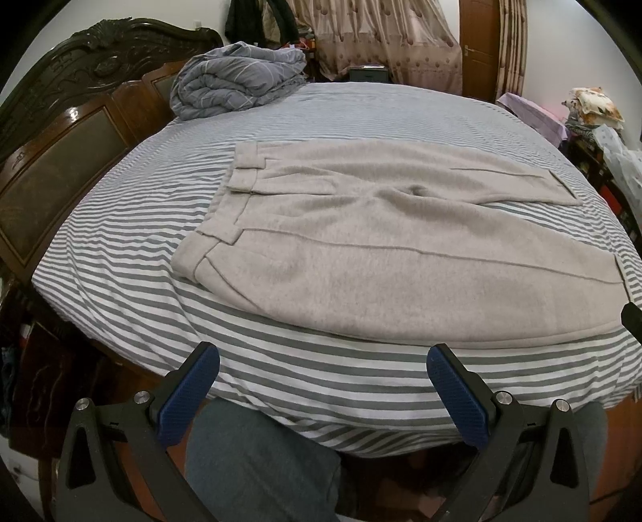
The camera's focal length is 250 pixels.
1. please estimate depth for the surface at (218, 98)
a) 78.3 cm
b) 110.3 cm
a
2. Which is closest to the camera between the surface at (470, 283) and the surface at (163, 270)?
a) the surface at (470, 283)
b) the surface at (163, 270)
a
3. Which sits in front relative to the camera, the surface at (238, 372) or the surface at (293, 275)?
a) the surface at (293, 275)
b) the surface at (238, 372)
b
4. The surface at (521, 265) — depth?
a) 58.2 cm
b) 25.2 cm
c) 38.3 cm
b
